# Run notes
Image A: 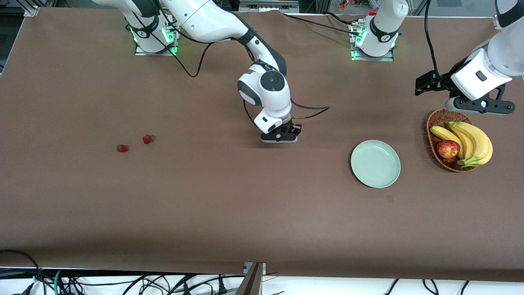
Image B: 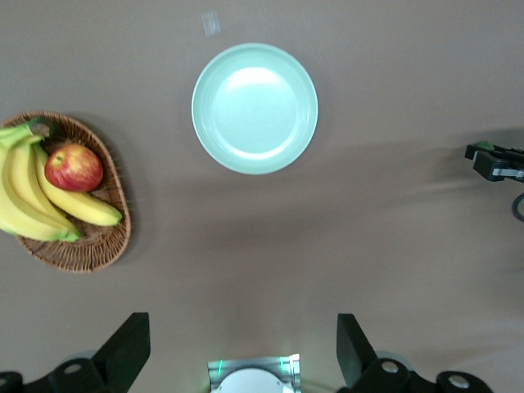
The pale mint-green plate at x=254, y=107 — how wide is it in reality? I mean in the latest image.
The pale mint-green plate at x=254, y=107 is roughly 0.198 m across.
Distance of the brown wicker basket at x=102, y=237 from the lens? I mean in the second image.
Judging by eye, the brown wicker basket at x=102, y=237 is 0.569 m from the camera.
